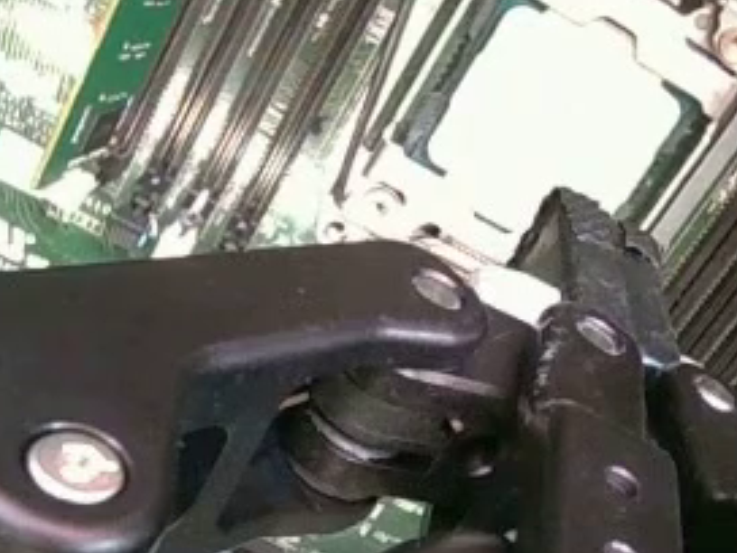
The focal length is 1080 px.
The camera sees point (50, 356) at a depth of 3 inches.
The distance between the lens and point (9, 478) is 3 inches.
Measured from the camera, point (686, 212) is 9 inches away.
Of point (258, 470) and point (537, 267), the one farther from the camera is point (537, 267).
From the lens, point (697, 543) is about 4 inches away.
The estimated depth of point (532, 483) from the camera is 3 inches.
